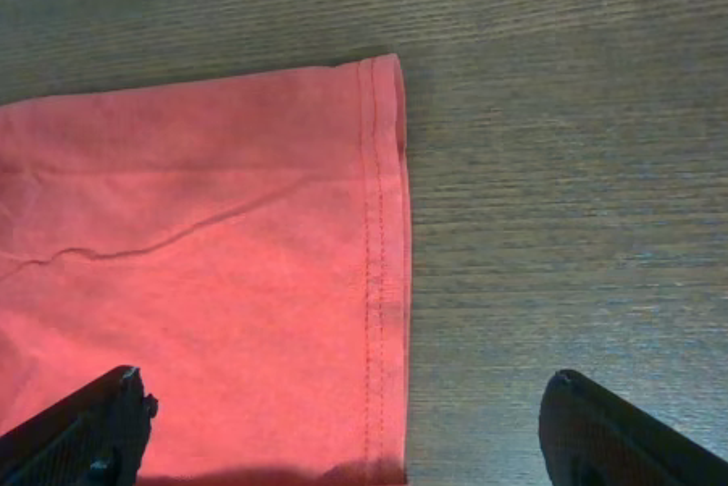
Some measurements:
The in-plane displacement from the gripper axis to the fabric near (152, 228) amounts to 82 mm to the left and 30 mm down.
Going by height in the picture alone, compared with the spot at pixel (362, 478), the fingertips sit higher.
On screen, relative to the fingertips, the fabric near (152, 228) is higher.
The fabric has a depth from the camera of 221 mm.
